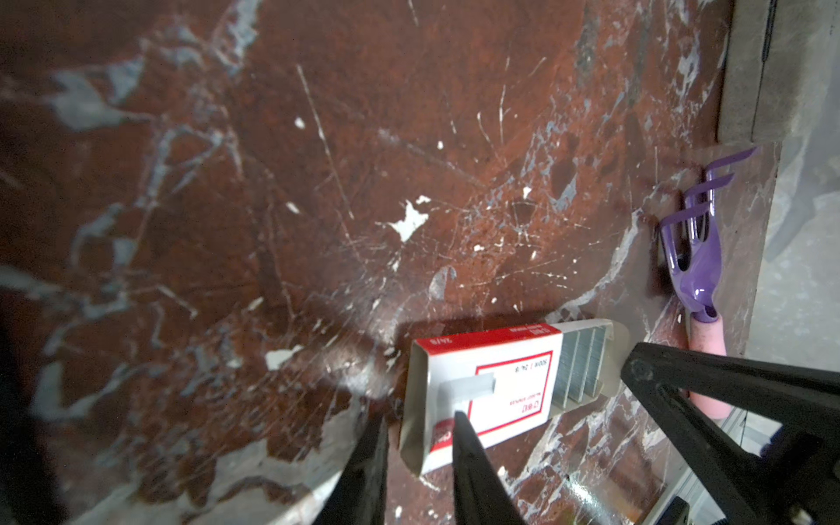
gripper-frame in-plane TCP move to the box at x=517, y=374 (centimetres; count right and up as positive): 3.9, 0.2
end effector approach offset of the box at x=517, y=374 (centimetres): 2.0
